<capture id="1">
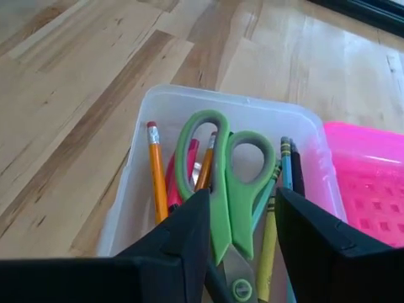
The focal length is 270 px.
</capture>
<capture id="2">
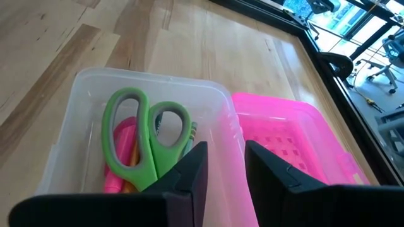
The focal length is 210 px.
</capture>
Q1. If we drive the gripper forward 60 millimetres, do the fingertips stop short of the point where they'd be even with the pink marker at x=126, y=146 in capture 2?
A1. no

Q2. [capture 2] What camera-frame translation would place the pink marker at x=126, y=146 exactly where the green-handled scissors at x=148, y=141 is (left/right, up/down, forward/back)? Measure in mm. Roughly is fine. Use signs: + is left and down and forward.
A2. -18, -3, -3

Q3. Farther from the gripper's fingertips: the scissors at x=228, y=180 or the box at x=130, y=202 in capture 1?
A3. box

